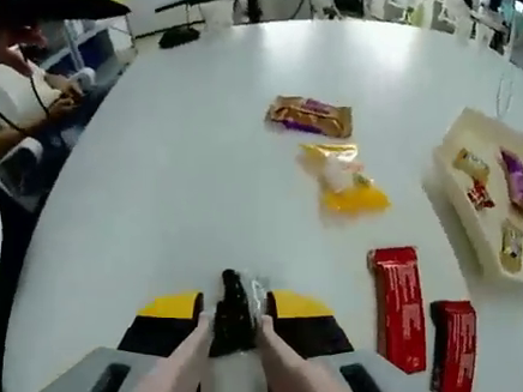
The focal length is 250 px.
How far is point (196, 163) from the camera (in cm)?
22.6
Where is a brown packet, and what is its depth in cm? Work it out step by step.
Pixel: (308, 116)
Edge pixels: (307, 131), (314, 100)
Apparent span = √((314 − 307)² + (131 − 100)²) = 32 px
Real span ≈ 3.0 cm
Depth = focal length × real span ÷ apparent span = 250 × 3.0 ÷ 32 = 23.4 cm
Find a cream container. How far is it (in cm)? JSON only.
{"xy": [444, 164], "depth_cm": 15.1}
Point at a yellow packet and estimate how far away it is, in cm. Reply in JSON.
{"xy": [350, 186], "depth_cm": 16.5}
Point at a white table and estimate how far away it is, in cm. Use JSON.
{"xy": [182, 152], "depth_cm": 23.9}
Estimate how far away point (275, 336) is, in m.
0.07
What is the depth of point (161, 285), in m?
0.15
